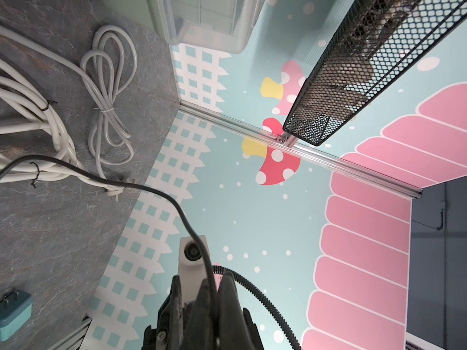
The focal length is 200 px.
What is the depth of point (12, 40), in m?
0.201
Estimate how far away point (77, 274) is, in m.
0.455
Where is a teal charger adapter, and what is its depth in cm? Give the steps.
Position in the image: (9, 315)
Edges: (0, 302), (21, 326)
Apparent size = √((21 − 0)² + (326 − 302)²) = 32 px
Actual size ≈ 4.7 cm
Depth = focal length × actual size / apparent size = 200 × 4.7 / 32 = 29.4 cm
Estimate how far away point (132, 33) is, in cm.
37.1
